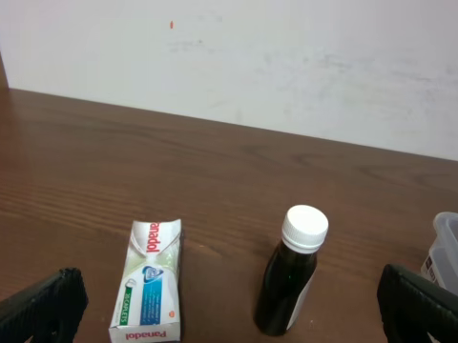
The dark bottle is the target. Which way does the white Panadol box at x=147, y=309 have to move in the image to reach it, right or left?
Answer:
right
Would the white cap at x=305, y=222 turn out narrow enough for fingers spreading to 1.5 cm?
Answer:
no
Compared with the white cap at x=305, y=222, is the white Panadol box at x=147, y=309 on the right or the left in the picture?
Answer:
left
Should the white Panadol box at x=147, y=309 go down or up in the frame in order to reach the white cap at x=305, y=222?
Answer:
up
